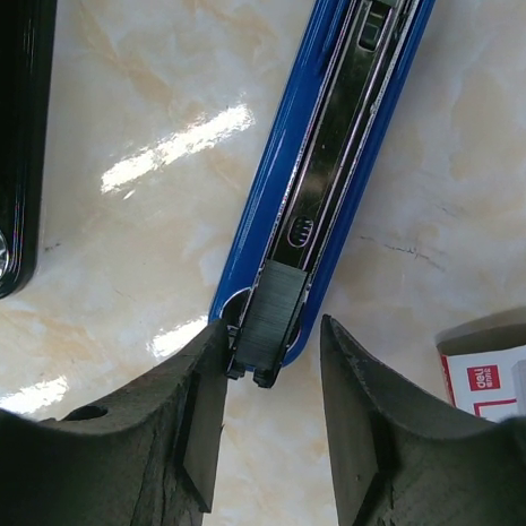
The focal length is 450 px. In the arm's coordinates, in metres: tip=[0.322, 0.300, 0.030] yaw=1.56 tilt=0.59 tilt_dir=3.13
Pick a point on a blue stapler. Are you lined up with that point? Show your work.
Blue stapler: at (355, 55)
Going straight down, the gripper lands at: (275, 328)
Gap right in the picture ≈ 0.021 m
Gap up in the picture ≈ 0.081 m
Picture right, in the arm's axes = (cos(yaw), sin(yaw)) = (cos(1.56), sin(1.56)) = (0.011, 1.000)
Picture up, in the arm's axes = (-sin(yaw), cos(yaw)) = (-1.000, 0.011)
Move = gap right × picture right + gap up × picture up = 0.021 × (0.011, 1.000) + 0.081 × (-1.000, 0.011) = (-0.081, 0.022) m
Target = tip + move = (0.322, 0.300) + (-0.081, 0.022) = (0.241, 0.322) m
Length of the move = √((-0.081)² + 0.022²) = 0.084 m
Lined up (within 0.02 m)? 0.084 ≥ 0.02, so no
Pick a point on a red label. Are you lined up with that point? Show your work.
Red label: at (483, 378)
Going straight down, the gripper lands at: (275, 328)
Gap right in the picture ≈ 0.073 m
Gap up in the picture ≈ -0.019 m
Picture right, in the arm's axes = (cos(yaw), sin(yaw)) = (cos(1.56), sin(1.56)) = (0.011, 1.000)
Picture up, in the arm's axes = (-sin(yaw), cos(yaw)) = (-1.000, 0.011)
Move = gap right × picture right + gap up × picture up = 0.073 × (0.011, 1.000) + (-0.019) × (-1.000, 0.011) = (0.020, 0.073) m
Target = tip + move = (0.322, 0.300) + (0.020, 0.073) = (0.342, 0.373) m
Length of the move = √(0.020² + 0.073²) = 0.076 m
Lined up (within 0.02 m)? 0.076 ≥ 0.02, so no
